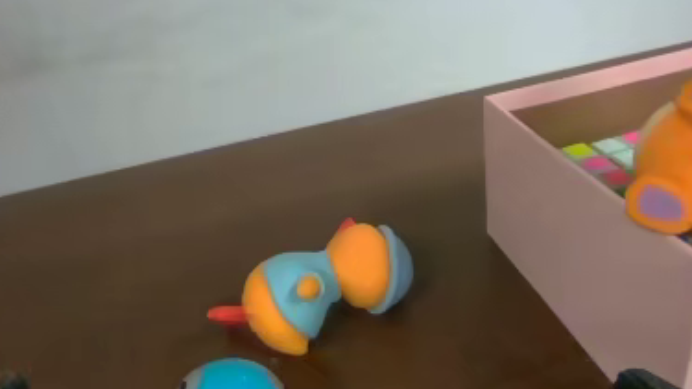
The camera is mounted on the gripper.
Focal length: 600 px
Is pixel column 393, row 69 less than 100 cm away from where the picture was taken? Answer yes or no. yes
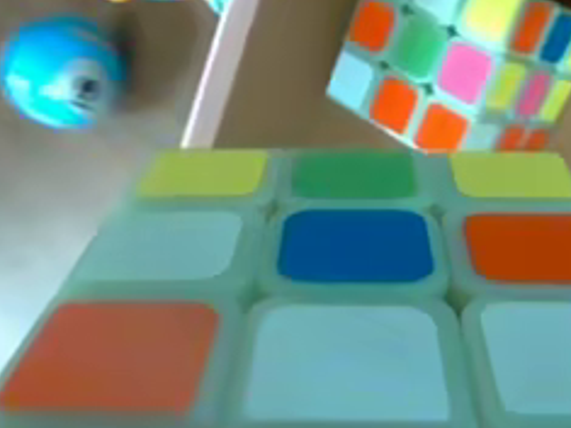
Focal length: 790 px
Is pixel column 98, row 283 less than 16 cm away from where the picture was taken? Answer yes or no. yes
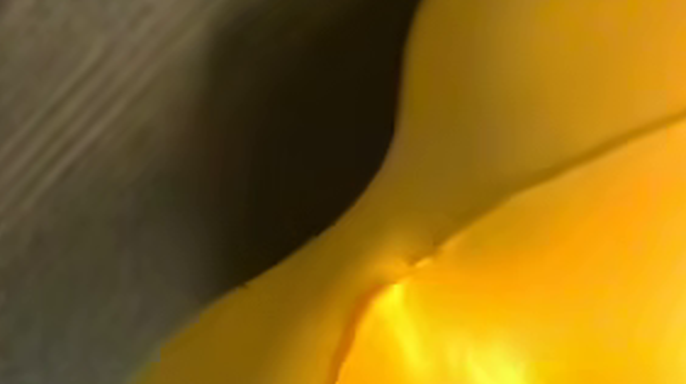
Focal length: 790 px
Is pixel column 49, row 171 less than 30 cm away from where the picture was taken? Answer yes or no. yes
